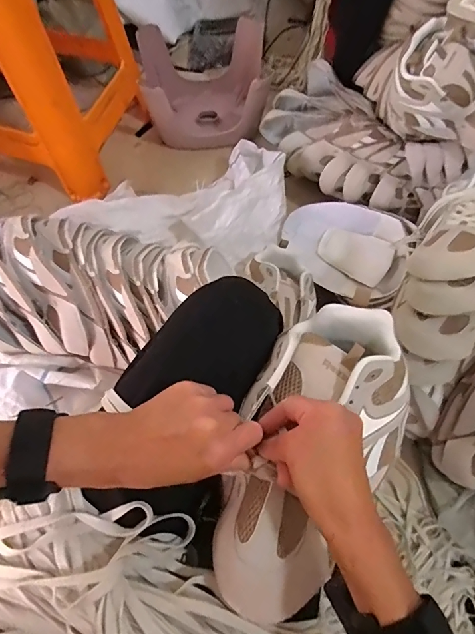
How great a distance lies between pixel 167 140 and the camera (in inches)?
39.54

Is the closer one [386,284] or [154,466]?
[154,466]

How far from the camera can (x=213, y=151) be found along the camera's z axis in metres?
1.017

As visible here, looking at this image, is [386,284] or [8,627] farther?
[386,284]

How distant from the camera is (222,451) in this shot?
0.272 meters

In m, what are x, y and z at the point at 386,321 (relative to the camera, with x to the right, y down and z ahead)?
(0.143, 0.004, 0.381)

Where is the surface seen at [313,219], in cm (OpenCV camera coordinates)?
(15.0, -19.4, 79.1)

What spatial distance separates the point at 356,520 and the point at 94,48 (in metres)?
1.346

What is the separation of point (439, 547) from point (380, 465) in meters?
0.403

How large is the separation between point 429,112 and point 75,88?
886 millimetres

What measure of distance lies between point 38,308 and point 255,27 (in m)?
0.849

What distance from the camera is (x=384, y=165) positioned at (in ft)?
2.658

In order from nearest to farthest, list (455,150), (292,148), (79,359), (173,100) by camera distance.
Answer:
1. (79,359)
2. (455,150)
3. (292,148)
4. (173,100)

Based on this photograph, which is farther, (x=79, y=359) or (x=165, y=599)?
(x=79, y=359)

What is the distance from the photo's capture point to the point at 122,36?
886mm

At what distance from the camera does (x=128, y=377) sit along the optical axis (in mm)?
362

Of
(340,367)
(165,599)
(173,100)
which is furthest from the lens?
(173,100)

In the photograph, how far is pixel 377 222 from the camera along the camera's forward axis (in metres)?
0.743

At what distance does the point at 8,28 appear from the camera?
65.2 centimetres

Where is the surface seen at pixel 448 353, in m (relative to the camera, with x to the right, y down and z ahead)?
(0.293, 0.051, 0.552)

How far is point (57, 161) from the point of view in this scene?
0.847 metres

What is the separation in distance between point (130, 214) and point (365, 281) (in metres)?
0.468

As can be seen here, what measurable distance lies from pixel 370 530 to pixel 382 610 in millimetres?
39
